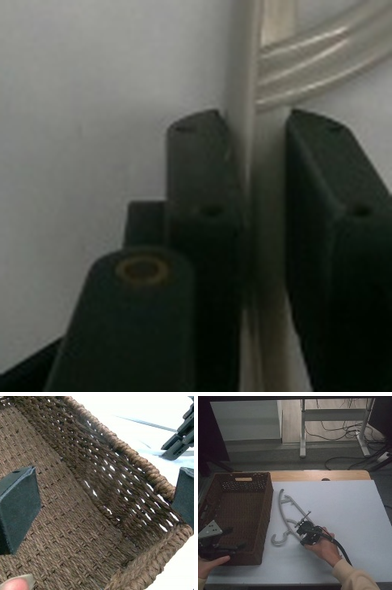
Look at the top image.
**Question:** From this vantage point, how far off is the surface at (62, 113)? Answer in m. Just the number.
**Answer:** 0.112

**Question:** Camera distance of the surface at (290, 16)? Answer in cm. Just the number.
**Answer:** 9.3

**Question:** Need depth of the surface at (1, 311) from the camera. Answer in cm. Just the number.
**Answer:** 11.5

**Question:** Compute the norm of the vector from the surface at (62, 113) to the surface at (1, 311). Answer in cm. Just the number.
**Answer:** 3.5

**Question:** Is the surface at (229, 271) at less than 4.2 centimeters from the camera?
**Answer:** no

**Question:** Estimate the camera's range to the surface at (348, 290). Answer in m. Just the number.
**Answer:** 0.073

